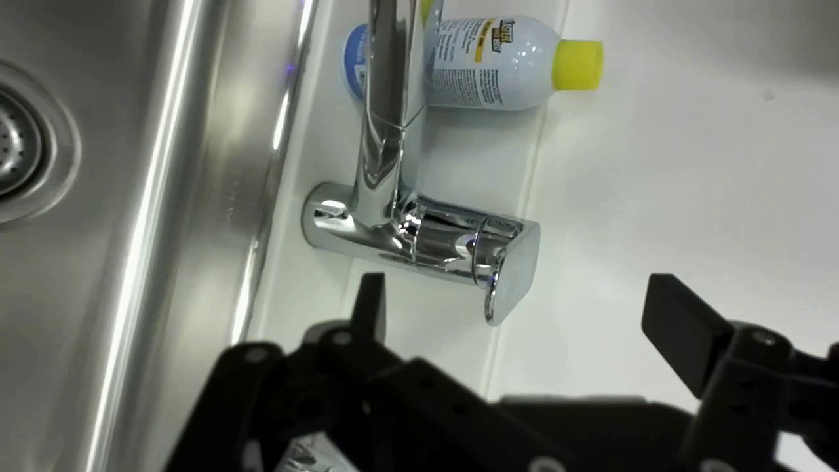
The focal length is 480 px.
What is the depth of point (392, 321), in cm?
44.3
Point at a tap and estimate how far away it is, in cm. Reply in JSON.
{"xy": [371, 220], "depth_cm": 35.0}
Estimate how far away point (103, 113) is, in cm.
37.5
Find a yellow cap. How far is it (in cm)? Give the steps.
Location: (578, 56)
Endpoints: (552, 65), (602, 65)
Size in the image = 602 - 552 = 50 px
Actual size ~ 3.4 cm
Distance = focal length * actual size / size in the image = 480 * 3.4 / 50 = 32.6 cm
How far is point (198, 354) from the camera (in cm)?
41.5
